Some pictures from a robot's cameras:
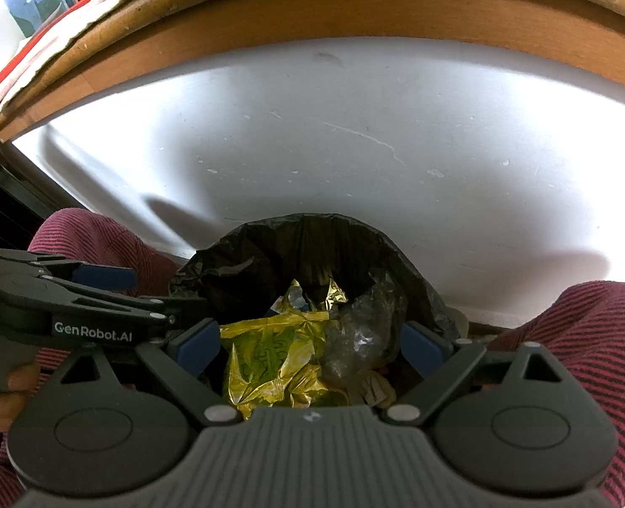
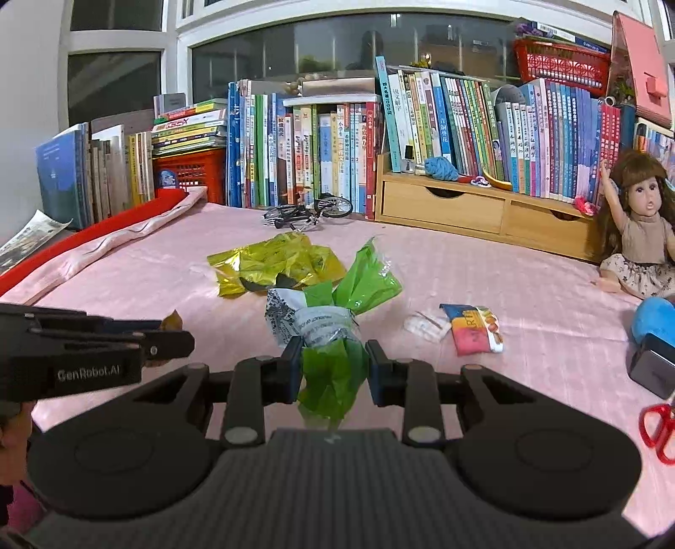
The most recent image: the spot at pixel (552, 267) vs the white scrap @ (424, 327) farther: the spot at pixel (552, 267)
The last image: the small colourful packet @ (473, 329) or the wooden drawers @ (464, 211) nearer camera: the small colourful packet
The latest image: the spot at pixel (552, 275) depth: 39.4 cm
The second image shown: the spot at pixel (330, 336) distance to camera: 13.3 cm
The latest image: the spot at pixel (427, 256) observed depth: 45.2 cm
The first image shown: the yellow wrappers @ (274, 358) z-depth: 36.2 cm
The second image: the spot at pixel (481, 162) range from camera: 54.8 cm
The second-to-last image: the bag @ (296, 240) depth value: 33.9 cm
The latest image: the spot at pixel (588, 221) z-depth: 43.9 cm
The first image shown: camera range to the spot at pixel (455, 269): 37.7 cm
